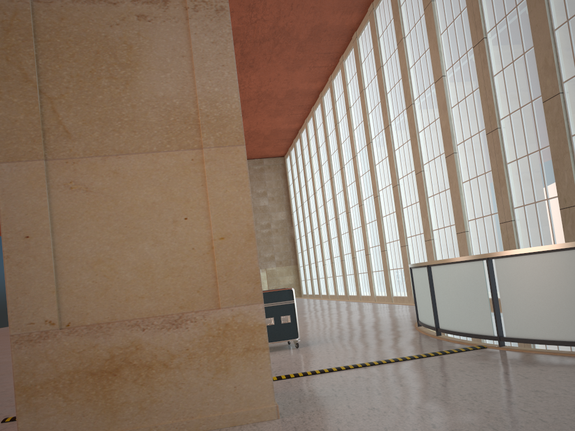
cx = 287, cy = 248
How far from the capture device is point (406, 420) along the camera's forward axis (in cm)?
551

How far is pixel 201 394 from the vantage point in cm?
612

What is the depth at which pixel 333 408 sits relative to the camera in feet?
21.0

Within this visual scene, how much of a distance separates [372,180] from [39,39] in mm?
27441

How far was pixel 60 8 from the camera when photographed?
6.29m

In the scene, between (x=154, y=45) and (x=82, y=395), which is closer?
(x=82, y=395)

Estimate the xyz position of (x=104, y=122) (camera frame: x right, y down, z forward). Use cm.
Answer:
(-231, -158, 626)

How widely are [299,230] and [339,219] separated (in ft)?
55.1

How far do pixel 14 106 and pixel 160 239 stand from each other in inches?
93.7

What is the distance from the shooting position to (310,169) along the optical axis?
1923 inches

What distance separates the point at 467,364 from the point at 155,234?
5375 millimetres

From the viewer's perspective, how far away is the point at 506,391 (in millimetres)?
6208

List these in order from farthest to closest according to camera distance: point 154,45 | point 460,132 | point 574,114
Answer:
point 460,132
point 574,114
point 154,45

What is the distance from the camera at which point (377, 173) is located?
31.6m

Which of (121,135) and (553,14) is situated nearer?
(121,135)

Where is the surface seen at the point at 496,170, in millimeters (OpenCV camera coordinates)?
(7950, -2956, 18886)

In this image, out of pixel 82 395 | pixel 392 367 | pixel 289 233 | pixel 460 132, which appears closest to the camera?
pixel 82 395

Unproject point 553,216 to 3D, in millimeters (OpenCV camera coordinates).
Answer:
(8744, -1025, 16341)

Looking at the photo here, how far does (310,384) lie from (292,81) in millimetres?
34636

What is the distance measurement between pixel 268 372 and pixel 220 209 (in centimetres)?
216

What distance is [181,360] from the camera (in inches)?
241

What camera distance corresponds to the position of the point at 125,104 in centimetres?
631

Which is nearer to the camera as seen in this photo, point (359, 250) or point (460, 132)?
point (460, 132)
